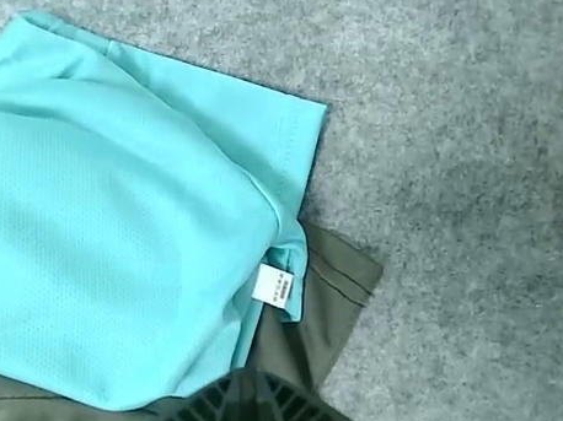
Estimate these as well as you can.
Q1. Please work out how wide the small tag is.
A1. 0.013 meters

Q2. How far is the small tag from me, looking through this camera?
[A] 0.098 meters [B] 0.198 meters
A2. B

